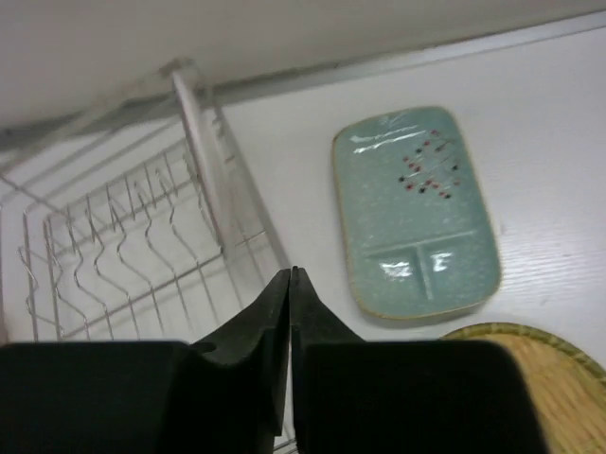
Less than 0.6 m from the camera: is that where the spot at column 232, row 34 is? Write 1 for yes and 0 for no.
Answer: 1
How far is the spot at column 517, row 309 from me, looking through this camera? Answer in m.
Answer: Approximately 0.328 m.
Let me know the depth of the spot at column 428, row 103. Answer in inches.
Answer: Estimated at 16.5 in.
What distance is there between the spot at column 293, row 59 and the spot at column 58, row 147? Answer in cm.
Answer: Around 37.1 cm, point to point.
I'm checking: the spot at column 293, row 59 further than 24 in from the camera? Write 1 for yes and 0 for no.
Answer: 0
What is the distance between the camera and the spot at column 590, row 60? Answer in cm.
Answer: Somewhere near 38.8 cm.
